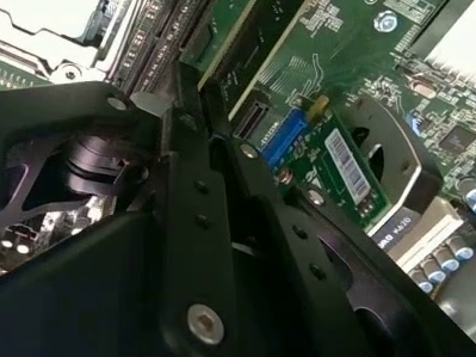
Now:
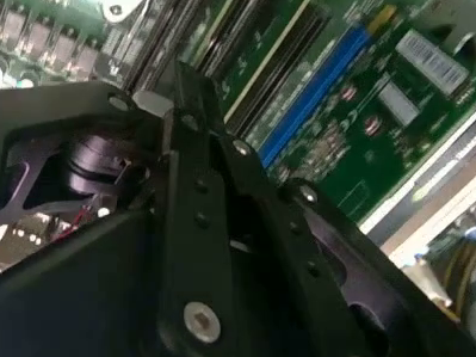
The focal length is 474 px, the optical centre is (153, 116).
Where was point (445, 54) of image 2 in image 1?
[357, 162]
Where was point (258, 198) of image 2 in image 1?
on the gripper
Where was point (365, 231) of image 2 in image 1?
hidden
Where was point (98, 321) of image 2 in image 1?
on the gripper
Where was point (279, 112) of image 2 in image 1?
hidden
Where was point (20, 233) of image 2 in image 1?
out of view
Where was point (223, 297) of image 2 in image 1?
on the gripper
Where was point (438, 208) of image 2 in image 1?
hidden
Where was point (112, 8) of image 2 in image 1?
hidden
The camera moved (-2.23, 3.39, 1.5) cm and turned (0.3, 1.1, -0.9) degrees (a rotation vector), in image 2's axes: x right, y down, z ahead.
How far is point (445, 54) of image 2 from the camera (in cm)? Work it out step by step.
In image 1: (357, 162)
Lens distortion: small
With the camera's turn undone = (357, 162) rotated by (-0.3, -1.1, 0.9) degrees = (346, 167)
Disparity in y = 167 - 54 = 113 px
Pixels from centre = 167 - 116 = 51 px
Depth = (focal length × move down - pixels from centre × move ahead) / disparity = (474 × 3.39 - 51 × 1.5) / 113 = (1606.86 - 76.5) / 113 = 1530.36 / 113 = 13.5 cm
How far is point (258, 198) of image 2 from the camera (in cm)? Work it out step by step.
In image 1: it moves with the camera, so can't triangulate
Estimated depth ≈ 10.2 cm
